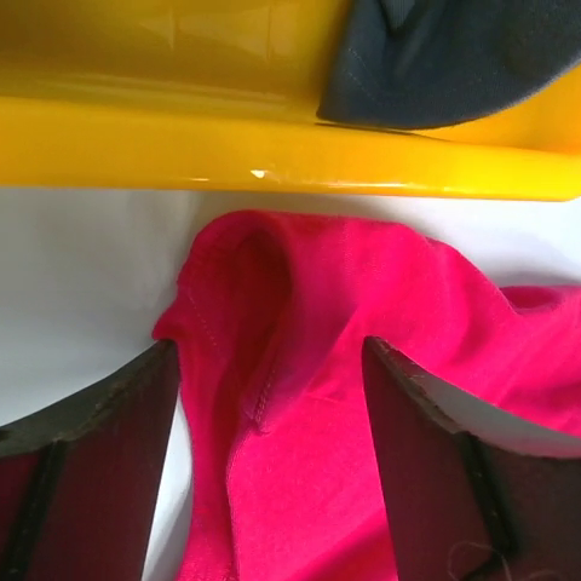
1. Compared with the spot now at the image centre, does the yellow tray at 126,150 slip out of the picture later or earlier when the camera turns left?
Later.
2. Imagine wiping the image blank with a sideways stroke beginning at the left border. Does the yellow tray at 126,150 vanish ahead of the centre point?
Yes.
